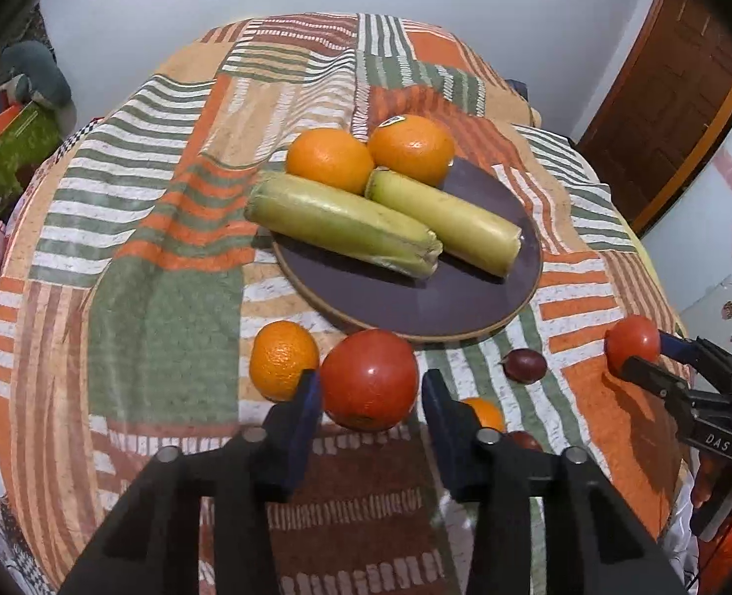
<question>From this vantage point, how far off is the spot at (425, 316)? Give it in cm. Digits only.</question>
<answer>16.6</answer>
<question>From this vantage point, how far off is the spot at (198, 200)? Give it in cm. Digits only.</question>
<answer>20.2</answer>
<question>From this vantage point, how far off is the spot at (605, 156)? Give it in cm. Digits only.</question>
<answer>139.4</answer>
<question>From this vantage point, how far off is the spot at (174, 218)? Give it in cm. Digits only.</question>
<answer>18.1</answer>
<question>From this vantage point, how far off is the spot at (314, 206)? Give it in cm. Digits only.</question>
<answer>15.7</answer>
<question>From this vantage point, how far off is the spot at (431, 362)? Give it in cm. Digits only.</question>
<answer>15.7</answer>
